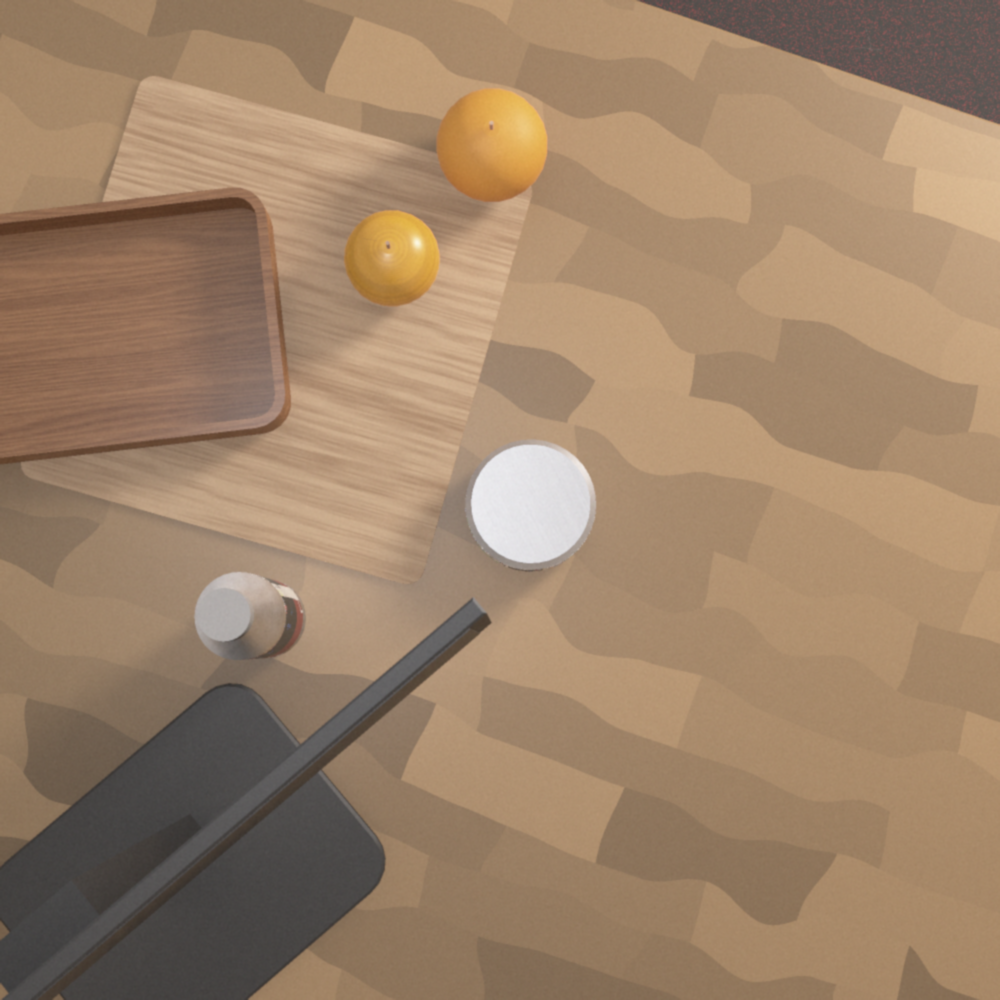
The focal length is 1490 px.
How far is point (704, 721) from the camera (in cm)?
98.7
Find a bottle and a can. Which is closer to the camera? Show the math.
Bottle: at (249, 617), depth ≈ 83.9 cm
Can: at (530, 505), depth ≈ 96.5 cm
Depths: 83.9 < 96.5
Answer: bottle
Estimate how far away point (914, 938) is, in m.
0.973
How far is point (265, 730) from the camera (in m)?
0.976
